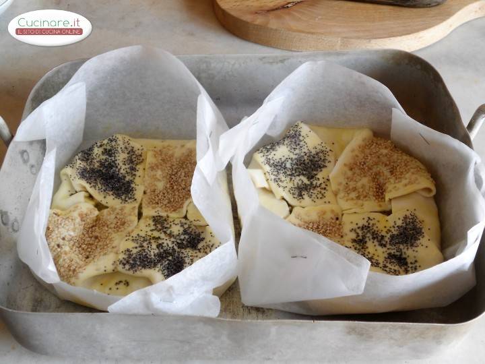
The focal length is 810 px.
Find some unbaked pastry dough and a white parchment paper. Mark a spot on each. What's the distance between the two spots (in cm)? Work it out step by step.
Unbaked pastry dough: pixel (357, 196), depth ~ 62.9 cm
White parchment paper: pixel (134, 114), depth ~ 67.4 cm
Offset across the image ~ 19.0 cm
Depth offset = 67.4 - 62.9 = 4.5 cm
Distance = sqrt(offset across the image**2 + depth offset**2) = sqrt(19.0**2 + 4.5**2) = 19.5 cm
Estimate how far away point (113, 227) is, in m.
0.610
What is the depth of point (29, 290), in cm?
58.1
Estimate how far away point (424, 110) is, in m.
0.673
